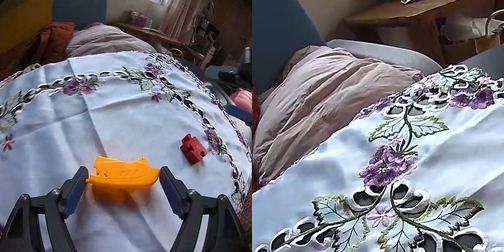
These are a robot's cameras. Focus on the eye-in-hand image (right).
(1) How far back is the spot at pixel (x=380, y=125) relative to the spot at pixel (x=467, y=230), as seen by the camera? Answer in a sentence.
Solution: The camera's distance to the spot at pixel (x=380, y=125) is greater than its distance to the spot at pixel (x=467, y=230) by 16.0 cm.
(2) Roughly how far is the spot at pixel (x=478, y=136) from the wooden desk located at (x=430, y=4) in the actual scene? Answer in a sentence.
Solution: The vector from the spot at pixel (x=478, y=136) to the wooden desk located at (x=430, y=4) has a length of 64.8 cm.
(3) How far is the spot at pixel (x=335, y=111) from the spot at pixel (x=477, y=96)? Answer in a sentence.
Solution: The distance of the spot at pixel (x=335, y=111) from the spot at pixel (x=477, y=96) is about 23.8 cm.
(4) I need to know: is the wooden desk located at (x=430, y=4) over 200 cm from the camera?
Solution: No
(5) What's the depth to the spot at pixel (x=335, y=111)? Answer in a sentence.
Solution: In camera coordinates, the spot at pixel (x=335, y=111) has a depth of 47.2 cm.
